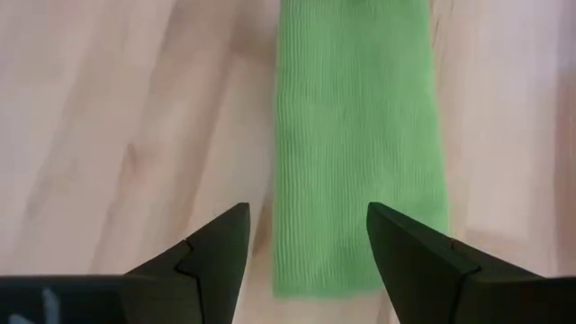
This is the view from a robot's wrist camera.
How far am I from the green towel @ [358, 156], measured at the fingertips? Report lengths in cm. 10.2 centimeters.
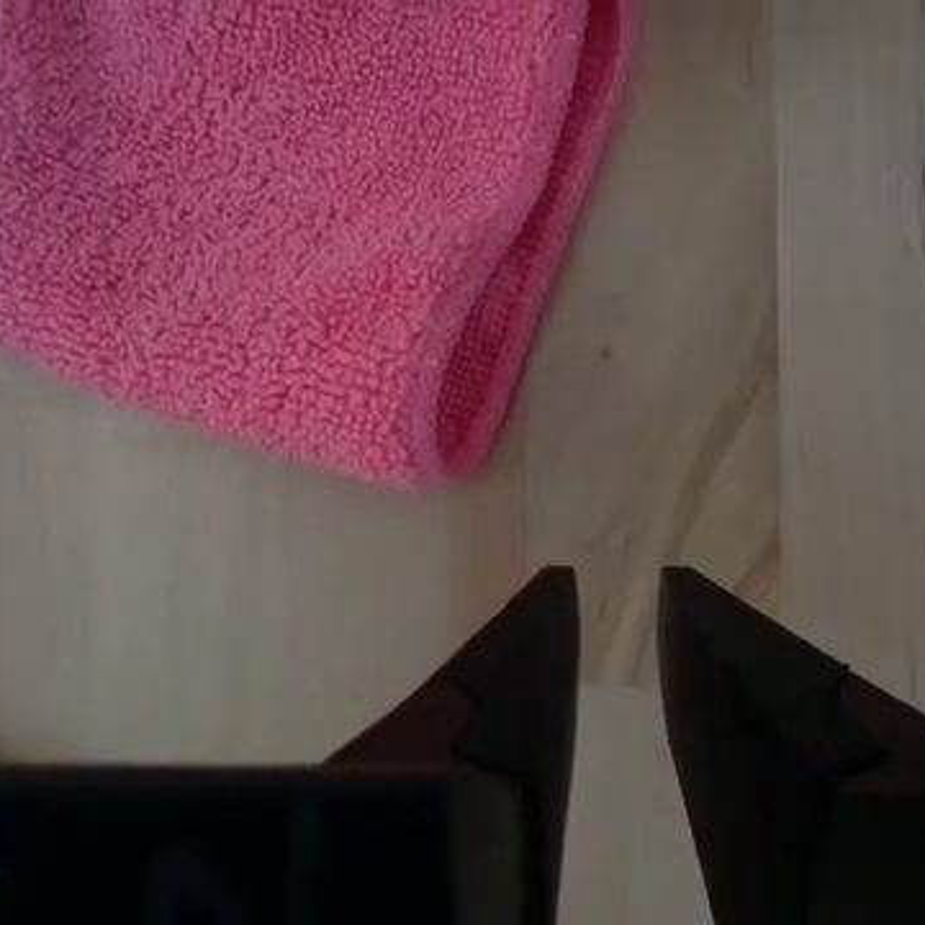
How far am I from the pink microfiber towel @ [227, 196], measured at the fingertips? Report lengths in cm. 10.7 centimeters.
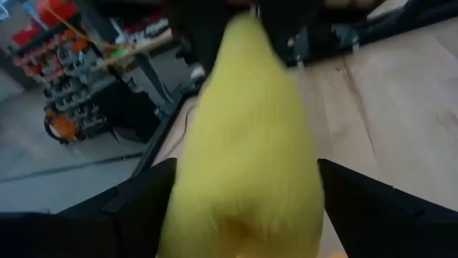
How far am I from the soft yellow microfiber towel @ [245, 210], measured at the fingertips? Report lengths in cm. 4.9 centimeters.
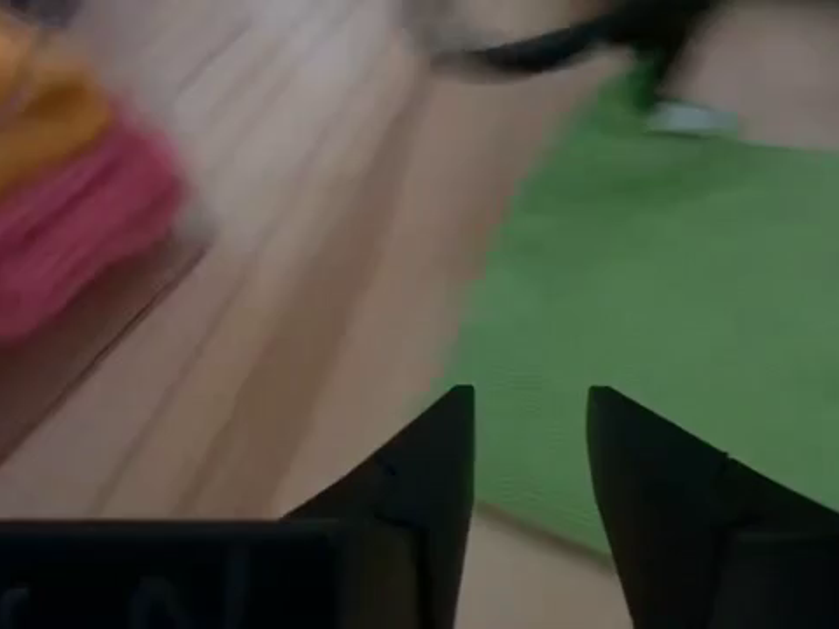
How far am I from the pink microfiber cloth @ [91, 215], measured at the fingertips? Report lengths in cm. 15.9 centimeters.
